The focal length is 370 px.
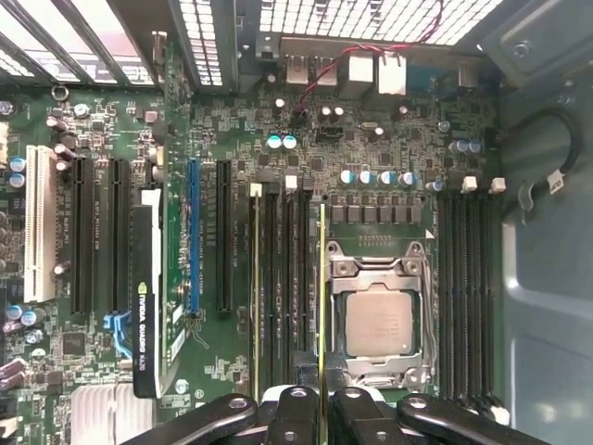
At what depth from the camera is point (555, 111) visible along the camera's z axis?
0.671ft

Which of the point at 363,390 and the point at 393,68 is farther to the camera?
the point at 393,68

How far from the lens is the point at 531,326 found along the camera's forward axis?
0.23m

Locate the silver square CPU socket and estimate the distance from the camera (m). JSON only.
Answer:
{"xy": [378, 320], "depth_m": 0.230}

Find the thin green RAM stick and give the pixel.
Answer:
(322, 297)

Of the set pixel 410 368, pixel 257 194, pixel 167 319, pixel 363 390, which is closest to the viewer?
pixel 363 390

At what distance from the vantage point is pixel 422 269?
23.8cm

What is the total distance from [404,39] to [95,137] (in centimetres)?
18.7

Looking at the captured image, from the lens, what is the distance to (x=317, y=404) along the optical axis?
0.366 feet

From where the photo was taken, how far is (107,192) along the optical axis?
217 mm

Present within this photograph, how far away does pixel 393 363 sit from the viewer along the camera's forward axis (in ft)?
0.76

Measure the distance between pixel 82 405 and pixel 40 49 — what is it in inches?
7.38

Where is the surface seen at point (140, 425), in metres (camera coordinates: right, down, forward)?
(-0.087, 0.112, 0.206)

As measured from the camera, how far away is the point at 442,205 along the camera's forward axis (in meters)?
0.24

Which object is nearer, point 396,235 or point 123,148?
point 123,148

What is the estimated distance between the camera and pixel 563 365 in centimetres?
20.3

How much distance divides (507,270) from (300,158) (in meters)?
0.16

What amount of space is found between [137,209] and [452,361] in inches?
8.45

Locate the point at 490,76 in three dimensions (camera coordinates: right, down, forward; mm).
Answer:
(129, -100, 240)
